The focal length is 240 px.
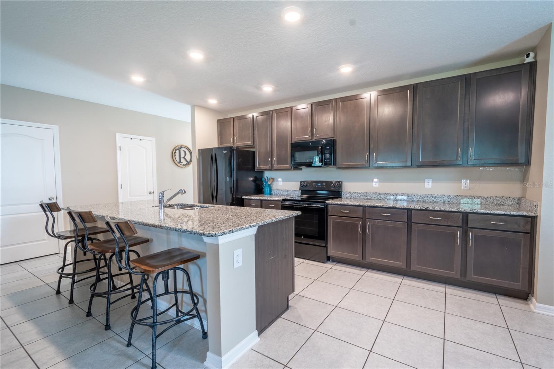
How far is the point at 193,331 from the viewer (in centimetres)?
195

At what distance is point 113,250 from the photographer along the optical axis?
6.79ft

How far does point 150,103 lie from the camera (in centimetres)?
443

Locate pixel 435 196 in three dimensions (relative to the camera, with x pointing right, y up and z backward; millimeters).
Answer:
(2060, -151, -3121)

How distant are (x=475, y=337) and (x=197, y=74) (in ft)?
12.5

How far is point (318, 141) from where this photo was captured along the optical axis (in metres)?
3.66

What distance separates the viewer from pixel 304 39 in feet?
7.45

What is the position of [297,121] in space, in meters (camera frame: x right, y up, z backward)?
(0.34, 1.02, -3.87)

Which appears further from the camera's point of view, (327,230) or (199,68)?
(327,230)

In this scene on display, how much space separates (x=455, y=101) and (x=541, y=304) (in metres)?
2.13

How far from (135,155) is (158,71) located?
2.63 metres

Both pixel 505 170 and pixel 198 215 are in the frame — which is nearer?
pixel 198 215

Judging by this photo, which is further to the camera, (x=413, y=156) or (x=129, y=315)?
(x=413, y=156)

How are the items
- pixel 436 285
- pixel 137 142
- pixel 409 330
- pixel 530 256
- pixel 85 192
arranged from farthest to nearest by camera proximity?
pixel 137 142 → pixel 85 192 → pixel 436 285 → pixel 530 256 → pixel 409 330

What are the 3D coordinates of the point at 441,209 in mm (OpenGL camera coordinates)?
(1792, -270, -2613)

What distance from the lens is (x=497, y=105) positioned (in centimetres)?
254

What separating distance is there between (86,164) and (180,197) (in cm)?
207

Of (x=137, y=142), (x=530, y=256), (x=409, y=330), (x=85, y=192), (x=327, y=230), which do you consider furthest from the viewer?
(x=137, y=142)

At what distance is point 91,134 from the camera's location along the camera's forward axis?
4297mm

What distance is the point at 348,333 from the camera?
1.90 meters

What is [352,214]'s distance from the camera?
125 inches

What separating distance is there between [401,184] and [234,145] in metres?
2.94

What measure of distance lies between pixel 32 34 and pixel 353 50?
3.04 metres
